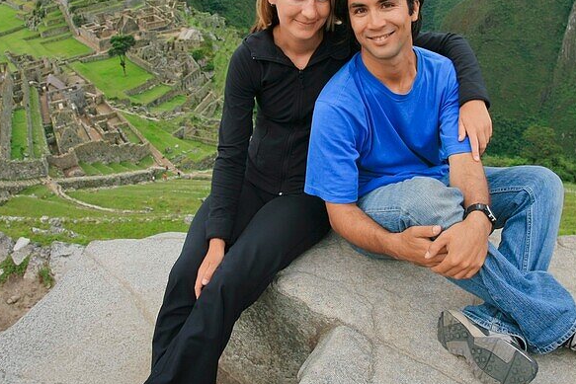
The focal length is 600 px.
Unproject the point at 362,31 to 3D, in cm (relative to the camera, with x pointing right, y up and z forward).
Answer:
(42, 91, 326)

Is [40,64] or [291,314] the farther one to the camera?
[40,64]

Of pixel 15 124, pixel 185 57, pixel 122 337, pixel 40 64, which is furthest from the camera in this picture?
pixel 185 57

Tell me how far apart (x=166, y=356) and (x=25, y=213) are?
40.6 feet

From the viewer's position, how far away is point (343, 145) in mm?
3381

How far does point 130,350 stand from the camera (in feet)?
15.2

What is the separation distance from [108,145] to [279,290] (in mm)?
23849

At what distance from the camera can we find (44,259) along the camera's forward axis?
6153mm

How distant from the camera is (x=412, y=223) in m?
3.29

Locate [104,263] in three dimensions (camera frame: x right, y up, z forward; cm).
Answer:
(-164, -62, 559)

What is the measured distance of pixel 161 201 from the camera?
1727cm

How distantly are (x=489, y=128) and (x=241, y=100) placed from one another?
5.12 feet

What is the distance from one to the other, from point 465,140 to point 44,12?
62.4m

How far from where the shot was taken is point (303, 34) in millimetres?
3515

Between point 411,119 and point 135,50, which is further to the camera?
point 135,50

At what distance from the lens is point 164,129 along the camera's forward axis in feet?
111

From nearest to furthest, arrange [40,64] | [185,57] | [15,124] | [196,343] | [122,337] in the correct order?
[196,343] → [122,337] → [15,124] → [40,64] → [185,57]

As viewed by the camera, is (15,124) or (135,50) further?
(135,50)

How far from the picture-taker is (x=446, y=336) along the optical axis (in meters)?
3.32

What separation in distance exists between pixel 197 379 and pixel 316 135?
1465 mm

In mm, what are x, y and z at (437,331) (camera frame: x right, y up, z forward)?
(854, -784, 3441)

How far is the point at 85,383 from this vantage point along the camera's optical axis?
434cm

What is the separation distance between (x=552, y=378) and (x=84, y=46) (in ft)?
173
